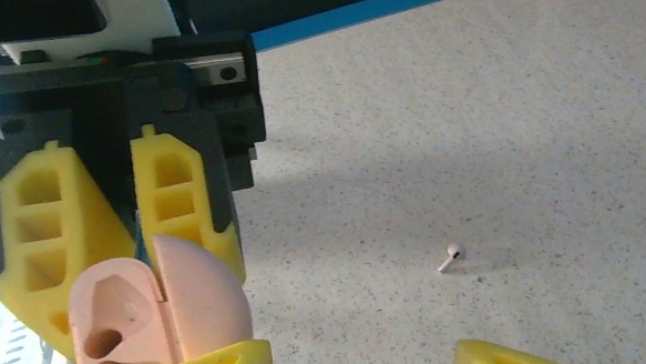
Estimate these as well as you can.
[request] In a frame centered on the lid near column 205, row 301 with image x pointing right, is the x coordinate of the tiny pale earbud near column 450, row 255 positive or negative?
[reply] positive
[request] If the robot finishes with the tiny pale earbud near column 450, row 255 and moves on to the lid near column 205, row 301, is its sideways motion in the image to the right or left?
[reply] left
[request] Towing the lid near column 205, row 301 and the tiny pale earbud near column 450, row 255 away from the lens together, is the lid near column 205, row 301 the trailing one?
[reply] yes
